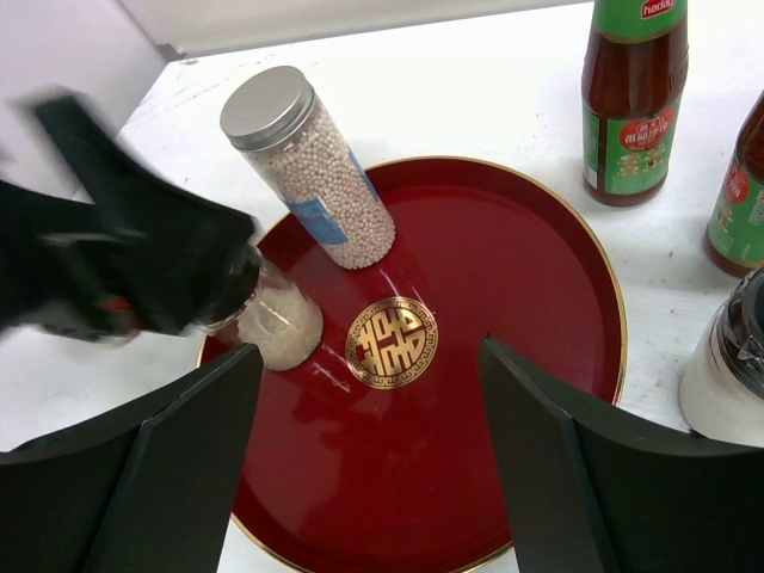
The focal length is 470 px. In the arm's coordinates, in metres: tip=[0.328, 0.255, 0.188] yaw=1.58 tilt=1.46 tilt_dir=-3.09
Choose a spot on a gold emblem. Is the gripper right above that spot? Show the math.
Gold emblem: at (390, 345)
Where the gripper would land: (478, 463)
Gap right in the picture ≈ -0.051 m
Gap up in the picture ≈ 0.085 m
Picture right, in the arm's axes = (cos(yaw), sin(yaw)) = (cos(1.58), sin(1.58)) = (-0.009, 1.000)
Picture up, in the arm's axes = (-sin(yaw), cos(yaw)) = (-1.000, -0.009)
Move = gap right · picture right + gap up · picture up = -0.051 · (-0.009, 1.000) + 0.085 · (-1.000, -0.009) = (-0.085, -0.052) m
Target = tip + move = (0.328, 0.255) + (-0.085, -0.052) = (0.243, 0.203) m
Distance to move = √((-0.085)² + (-0.052)²) = 0.100 m
Lined up (within 0.02 m)? 0.100 ≥ 0.02, so no
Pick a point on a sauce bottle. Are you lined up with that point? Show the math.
Sauce bottle: at (635, 68)
Where the gripper would land: (478, 463)
Gap right in the picture ≈ 0.124 m
Gap up in the picture ≈ 0.155 m
Picture right, in the arm's axes = (cos(yaw), sin(yaw)) = (cos(1.58), sin(1.58)) = (-0.009, 1.000)
Picture up, in the arm's axes = (-sin(yaw), cos(yaw)) = (-1.000, -0.009)
Move = gap right · picture right + gap up · picture up = 0.124 · (-0.009, 1.000) + 0.155 · (-1.000, -0.009) = (-0.156, 0.123) m
Target = tip + move = (0.328, 0.255) + (-0.156, 0.123) = (0.172, 0.378) m
Distance to move = √((-0.156)² + 0.123²) = 0.199 m
Lined up (within 0.02 m)? 0.199 ≥ 0.02, so no
